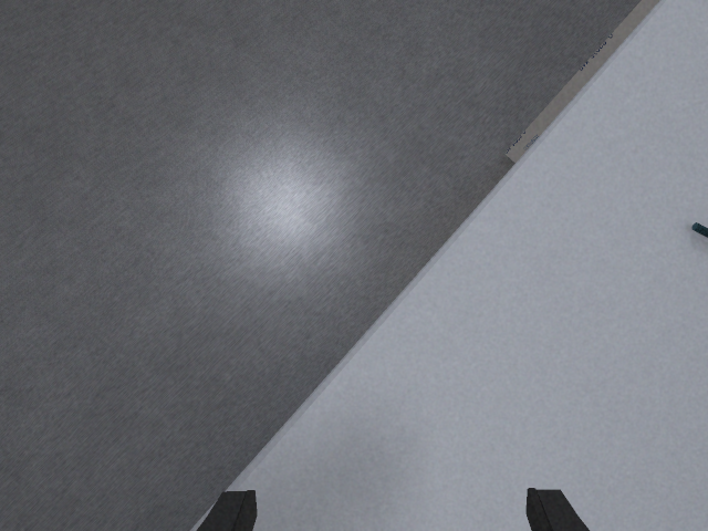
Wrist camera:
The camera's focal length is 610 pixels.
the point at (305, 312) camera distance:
87.0cm
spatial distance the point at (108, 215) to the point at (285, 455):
72.8cm
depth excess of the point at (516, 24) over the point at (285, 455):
88.9cm
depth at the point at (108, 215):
85.9cm
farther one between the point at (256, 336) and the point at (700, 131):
the point at (256, 336)
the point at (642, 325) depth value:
26.1cm
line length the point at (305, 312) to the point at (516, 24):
67.1cm
